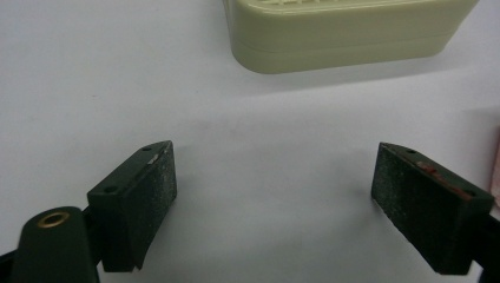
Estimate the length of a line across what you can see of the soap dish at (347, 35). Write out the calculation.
Physical span ≈ 11.5 cm
Opposite edges: (229, 37), (451, 37)
Apparent span = 451 - 229 = 222 px
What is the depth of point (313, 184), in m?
0.105
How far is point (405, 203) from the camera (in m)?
0.076
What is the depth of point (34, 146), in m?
0.112
